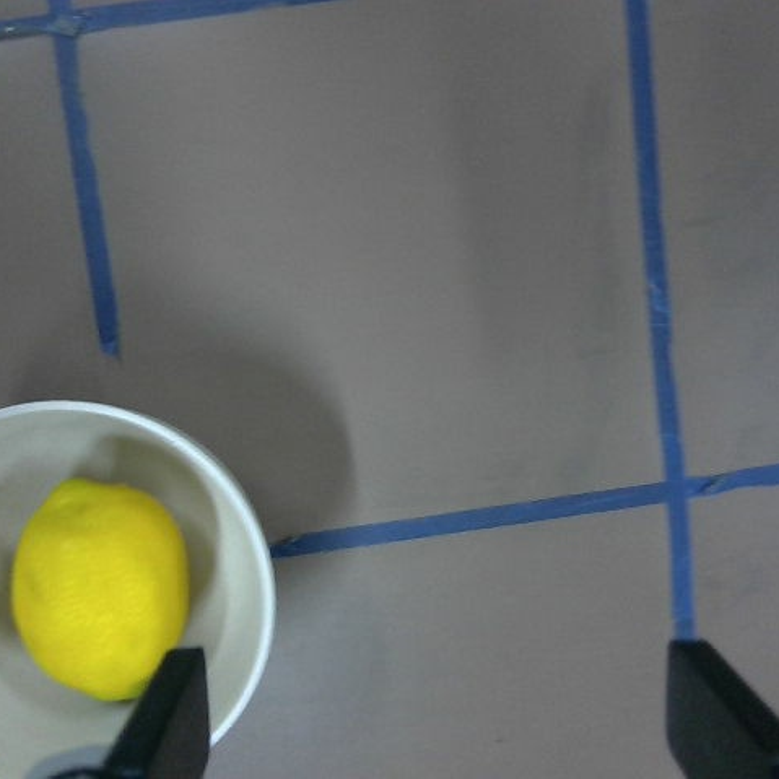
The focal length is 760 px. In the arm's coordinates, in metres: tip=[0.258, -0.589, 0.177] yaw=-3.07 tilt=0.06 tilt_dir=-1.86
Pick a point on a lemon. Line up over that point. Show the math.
Lemon: pixel (100, 574)
Where the gripper would land: (394, 494)
Error right in the image: about -0.114 m
Error up in the image: about -0.017 m
Image right, in the arm's axes = (cos(yaw), sin(yaw)) = (cos(-3.07), sin(-3.07)) = (-0.997, -0.072)
Image up, in the arm's axes = (-sin(yaw), cos(yaw)) = (0.072, -0.997)
Move = error right * image right + error up * image up = -0.114 * (-0.997, -0.072) + (-0.017) * (0.072, -0.997) = (0.112, 0.025) m
Target = tip + move = (0.258, -0.589) + (0.112, 0.025) = (0.370, -0.564) m
Length of the move = sqrt(0.112^2 + 0.025^2) = 0.115 m
Lined up already (within 0.02 m)? 0.115 >= 0.02, so no
